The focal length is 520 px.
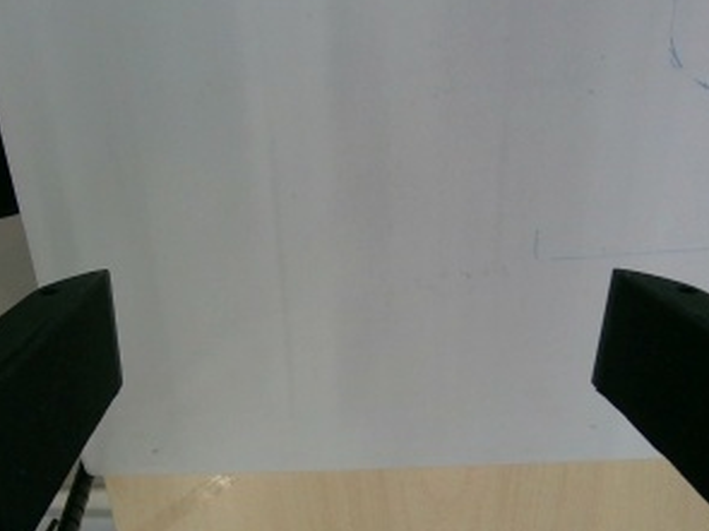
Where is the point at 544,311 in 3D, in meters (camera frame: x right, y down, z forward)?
(0.111, 0.027, 0.321)

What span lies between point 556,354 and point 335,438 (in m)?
0.15

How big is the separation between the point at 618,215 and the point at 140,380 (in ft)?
0.98

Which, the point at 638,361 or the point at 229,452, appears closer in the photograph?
the point at 638,361

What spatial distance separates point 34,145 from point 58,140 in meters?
0.01

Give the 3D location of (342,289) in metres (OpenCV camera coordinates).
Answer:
(-0.008, 0.014, 0.308)

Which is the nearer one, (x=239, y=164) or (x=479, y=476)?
(x=239, y=164)

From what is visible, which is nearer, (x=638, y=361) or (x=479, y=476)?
(x=638, y=361)

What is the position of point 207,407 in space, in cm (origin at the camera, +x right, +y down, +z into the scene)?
(-9.4, 9.1, 32.8)

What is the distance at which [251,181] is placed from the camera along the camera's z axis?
28.4 cm

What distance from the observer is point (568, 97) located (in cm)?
28.2

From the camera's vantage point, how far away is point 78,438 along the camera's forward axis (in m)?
0.08

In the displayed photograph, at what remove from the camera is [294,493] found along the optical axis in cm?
37.8

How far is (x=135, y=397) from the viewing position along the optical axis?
12.69 inches

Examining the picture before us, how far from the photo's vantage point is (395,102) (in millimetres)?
276

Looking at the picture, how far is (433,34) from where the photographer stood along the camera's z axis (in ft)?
0.88

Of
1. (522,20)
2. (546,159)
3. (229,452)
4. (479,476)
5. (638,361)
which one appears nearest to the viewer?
(638,361)

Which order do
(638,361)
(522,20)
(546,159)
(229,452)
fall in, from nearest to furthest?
(638,361), (522,20), (546,159), (229,452)

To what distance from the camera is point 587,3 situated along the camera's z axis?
0.27 meters

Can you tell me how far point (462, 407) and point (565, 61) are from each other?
0.684 ft

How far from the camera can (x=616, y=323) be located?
9.7 cm

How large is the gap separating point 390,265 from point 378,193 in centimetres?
4.3

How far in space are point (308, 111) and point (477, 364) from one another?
182 mm
